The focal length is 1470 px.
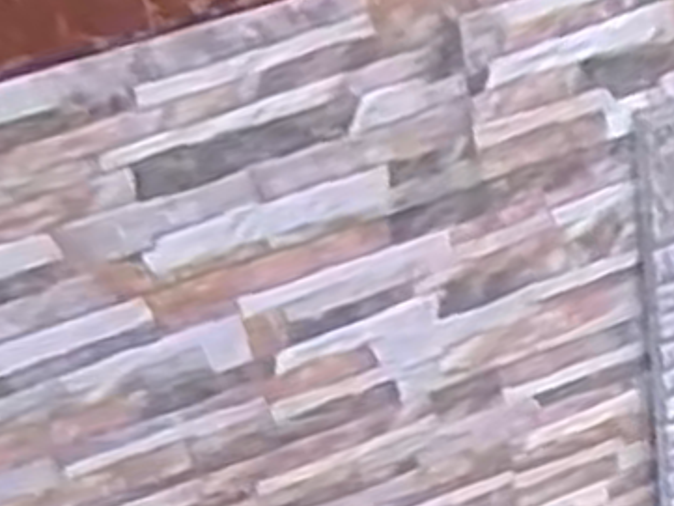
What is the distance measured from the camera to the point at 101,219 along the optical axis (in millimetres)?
1021

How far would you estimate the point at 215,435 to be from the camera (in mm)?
1188

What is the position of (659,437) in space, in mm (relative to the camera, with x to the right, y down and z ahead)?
(299, 171, 1340)

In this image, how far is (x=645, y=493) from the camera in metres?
1.451

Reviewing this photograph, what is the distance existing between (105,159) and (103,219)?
5.0 cm

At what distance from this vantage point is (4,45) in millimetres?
918

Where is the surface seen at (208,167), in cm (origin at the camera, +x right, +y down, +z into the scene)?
(-8.6, -5.8, 102.8)

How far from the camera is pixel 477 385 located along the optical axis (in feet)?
4.155

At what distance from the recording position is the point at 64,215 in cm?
101.1

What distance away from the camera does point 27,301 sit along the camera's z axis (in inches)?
41.28

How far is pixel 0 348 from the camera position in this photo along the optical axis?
106.7 centimetres

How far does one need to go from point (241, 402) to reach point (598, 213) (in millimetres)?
322

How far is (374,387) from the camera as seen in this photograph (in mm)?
1221

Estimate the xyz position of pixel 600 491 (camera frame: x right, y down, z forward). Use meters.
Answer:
(0.260, 0.237, 1.434)

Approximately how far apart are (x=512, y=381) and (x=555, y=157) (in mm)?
241

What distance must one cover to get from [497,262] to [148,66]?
0.358m

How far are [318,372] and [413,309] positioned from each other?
92 mm
